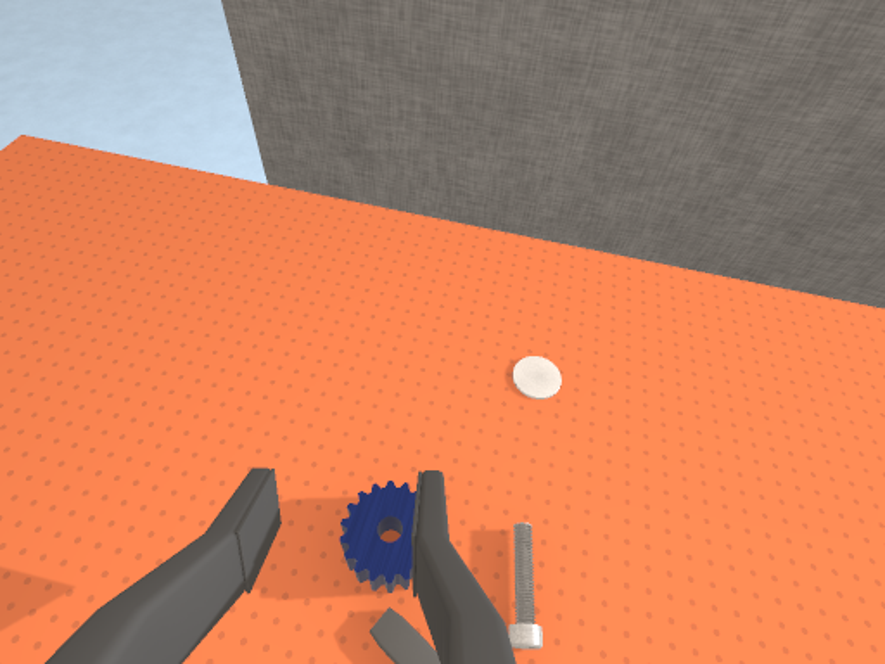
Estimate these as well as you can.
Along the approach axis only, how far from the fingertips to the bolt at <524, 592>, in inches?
Approximately 0.8 in
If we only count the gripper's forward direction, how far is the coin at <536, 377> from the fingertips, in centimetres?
Approximately 11.1 cm
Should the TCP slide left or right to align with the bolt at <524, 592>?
Right
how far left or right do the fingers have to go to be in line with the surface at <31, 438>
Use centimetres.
15.8 cm to the left
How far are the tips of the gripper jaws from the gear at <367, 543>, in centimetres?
Approximately 4.7 cm
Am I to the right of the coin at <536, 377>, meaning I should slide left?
No
